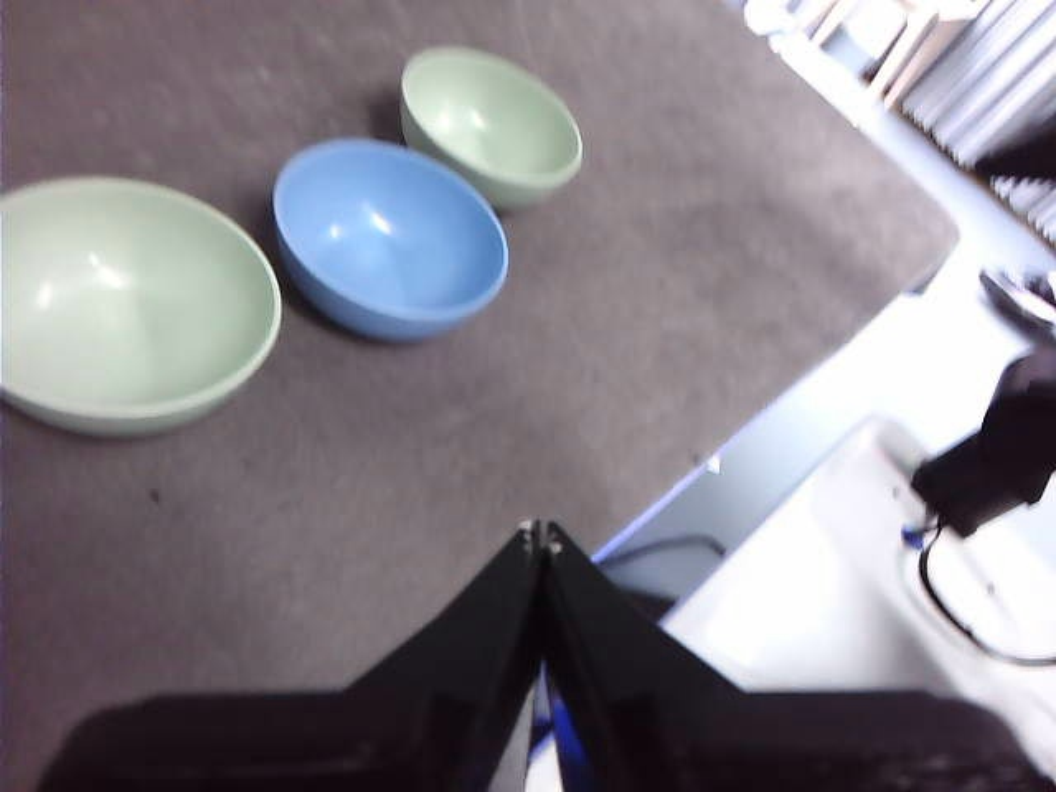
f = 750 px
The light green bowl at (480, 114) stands 5.3 cm high.
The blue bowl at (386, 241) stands 5.9 cm high.
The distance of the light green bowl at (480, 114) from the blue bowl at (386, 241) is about 17.5 cm.
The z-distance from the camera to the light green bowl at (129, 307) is 38.6 cm.
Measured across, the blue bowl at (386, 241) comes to 13.3 cm.
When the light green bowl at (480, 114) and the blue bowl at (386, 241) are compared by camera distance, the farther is the light green bowl.
